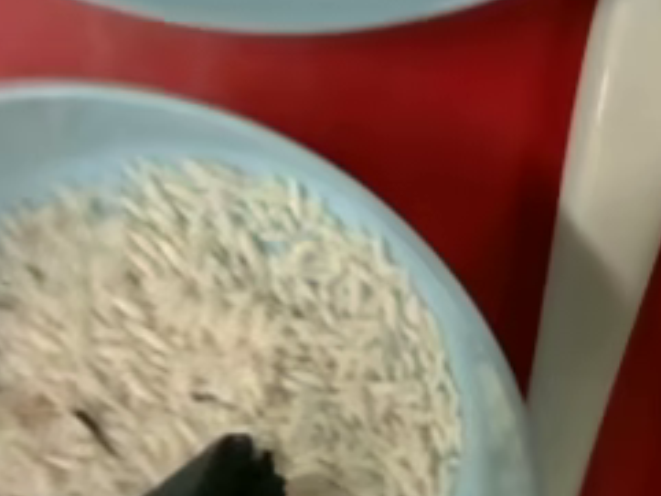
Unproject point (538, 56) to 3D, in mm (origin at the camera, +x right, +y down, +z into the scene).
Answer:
(35, -33, 147)

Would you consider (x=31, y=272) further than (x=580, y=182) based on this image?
Yes

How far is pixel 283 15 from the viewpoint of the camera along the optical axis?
136 millimetres

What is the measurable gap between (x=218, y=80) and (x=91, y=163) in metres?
0.025

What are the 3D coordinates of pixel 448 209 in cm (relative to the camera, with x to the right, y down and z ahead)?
(2.1, -0.7, 15.6)

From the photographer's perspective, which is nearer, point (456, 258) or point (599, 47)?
point (599, 47)

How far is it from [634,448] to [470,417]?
0.033 m

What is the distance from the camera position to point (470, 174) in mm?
154

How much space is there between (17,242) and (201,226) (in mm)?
31

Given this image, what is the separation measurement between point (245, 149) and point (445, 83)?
0.115 ft

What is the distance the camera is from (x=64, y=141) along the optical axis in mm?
152

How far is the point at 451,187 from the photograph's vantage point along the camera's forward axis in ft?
0.509

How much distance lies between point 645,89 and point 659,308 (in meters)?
0.041

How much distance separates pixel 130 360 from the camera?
0.167 m

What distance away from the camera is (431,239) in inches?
6.22

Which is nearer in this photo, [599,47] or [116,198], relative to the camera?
[599,47]

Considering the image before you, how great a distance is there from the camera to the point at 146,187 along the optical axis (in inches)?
6.28

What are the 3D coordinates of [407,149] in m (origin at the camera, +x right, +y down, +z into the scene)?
(0.014, -0.017, 0.155)

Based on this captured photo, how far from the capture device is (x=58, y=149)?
0.507 ft

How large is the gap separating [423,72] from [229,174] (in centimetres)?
3.7

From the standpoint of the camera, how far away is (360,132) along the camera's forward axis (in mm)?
156
